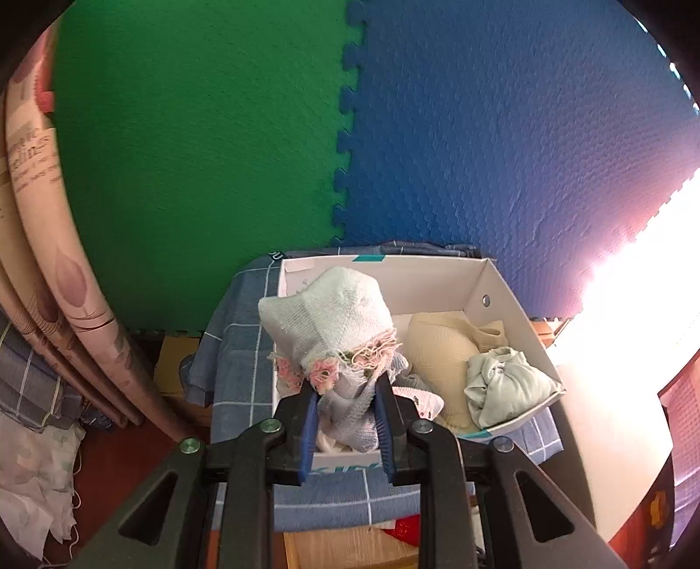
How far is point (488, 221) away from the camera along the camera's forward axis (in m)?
0.490

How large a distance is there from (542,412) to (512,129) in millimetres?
458

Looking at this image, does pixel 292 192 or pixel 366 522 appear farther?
pixel 292 192

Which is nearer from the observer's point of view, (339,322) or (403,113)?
(339,322)

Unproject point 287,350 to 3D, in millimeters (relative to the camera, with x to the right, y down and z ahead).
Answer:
(-23, 20, 105)

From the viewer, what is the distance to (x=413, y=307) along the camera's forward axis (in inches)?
15.38

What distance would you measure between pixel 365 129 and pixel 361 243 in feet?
0.759

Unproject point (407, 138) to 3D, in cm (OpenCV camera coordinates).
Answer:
(9.7, -25.8, 36.2)

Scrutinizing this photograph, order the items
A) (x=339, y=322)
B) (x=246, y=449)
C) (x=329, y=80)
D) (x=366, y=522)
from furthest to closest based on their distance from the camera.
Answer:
(x=329, y=80) > (x=366, y=522) > (x=339, y=322) > (x=246, y=449)

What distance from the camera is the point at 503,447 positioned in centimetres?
6.0

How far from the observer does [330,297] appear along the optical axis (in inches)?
3.87

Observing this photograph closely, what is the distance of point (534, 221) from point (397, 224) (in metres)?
0.328

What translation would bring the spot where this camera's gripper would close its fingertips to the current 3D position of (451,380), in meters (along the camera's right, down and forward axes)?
(0.108, 0.047, 0.122)

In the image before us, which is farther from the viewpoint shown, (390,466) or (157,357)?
(157,357)

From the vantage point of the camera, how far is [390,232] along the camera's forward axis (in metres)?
0.511

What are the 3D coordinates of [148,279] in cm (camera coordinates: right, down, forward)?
(-47.5, -5.0, 51.7)

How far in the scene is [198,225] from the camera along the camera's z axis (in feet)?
1.480

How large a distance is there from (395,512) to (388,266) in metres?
0.291

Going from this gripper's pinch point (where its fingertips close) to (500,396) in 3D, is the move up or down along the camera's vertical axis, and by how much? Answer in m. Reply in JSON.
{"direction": "down", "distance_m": 0.053}

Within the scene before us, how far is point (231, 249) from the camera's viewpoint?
1.634ft

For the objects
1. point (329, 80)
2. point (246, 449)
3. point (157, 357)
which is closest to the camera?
point (246, 449)

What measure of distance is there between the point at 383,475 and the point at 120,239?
66.3 cm

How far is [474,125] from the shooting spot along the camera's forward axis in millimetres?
332

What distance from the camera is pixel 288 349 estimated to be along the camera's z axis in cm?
10.4

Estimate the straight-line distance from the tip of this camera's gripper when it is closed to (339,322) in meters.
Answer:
0.043

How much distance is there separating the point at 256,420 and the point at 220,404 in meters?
0.051

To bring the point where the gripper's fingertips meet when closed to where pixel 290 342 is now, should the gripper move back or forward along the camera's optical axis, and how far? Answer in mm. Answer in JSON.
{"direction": "back", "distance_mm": 28}
